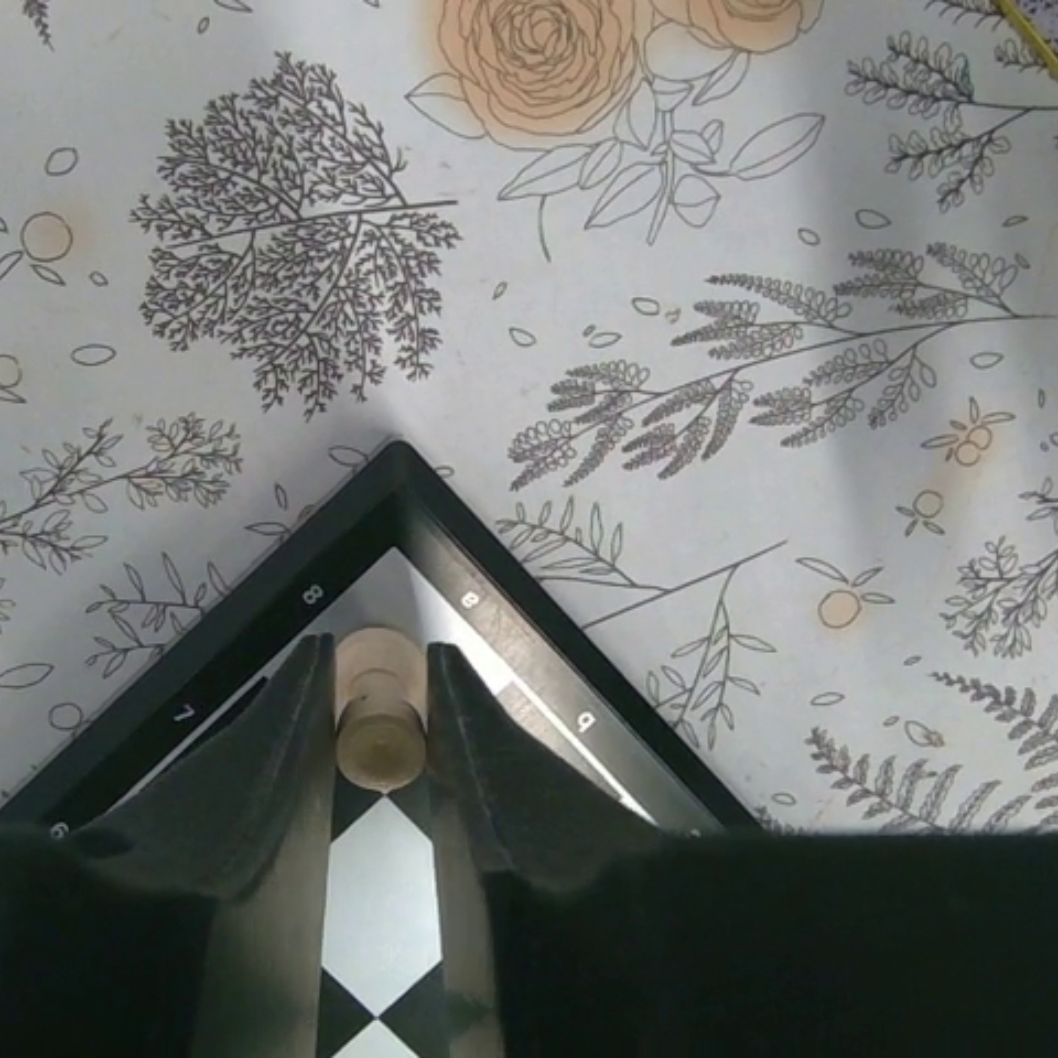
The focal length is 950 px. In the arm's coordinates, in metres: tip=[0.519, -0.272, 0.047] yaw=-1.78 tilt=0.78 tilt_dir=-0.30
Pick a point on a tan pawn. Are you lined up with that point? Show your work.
Tan pawn: pixel (378, 655)
Where the gripper would land if it went straight down: (381, 644)
Error right in the picture ≈ -0.001 m
Error up in the picture ≈ -0.002 m
Picture right, in the arm's axes = (cos(yaw), sin(yaw)) = (cos(-1.78), sin(-1.78)) = (-0.208, -0.978)
Picture up, in the arm's axes = (-sin(yaw), cos(yaw)) = (0.978, -0.208)
Move = error right × picture right + error up × picture up = -0.001 × (-0.208, -0.978) + (-0.002) × (0.978, -0.208) = (-0.002, 0.001) m
Goal = tip + move = (0.519, -0.272) + (-0.002, 0.001) = (0.517, -0.271) m
Length of the move = √((-0.002)² + 0.001²) = 0.002 m
Lined up (within 0.02 m)? 0.002 < 0.02, so yes
